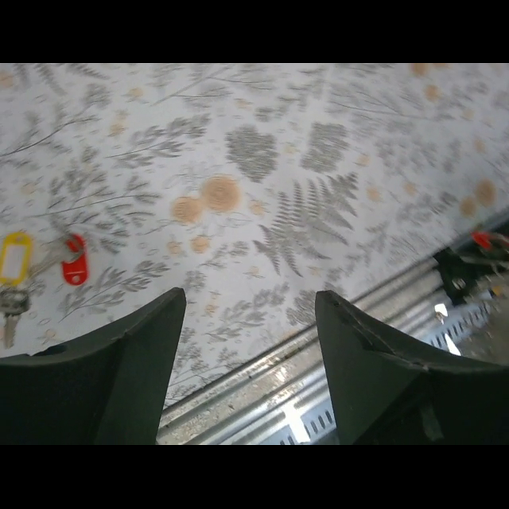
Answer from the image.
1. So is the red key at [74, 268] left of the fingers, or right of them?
left
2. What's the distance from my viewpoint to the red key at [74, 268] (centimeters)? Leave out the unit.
29.0
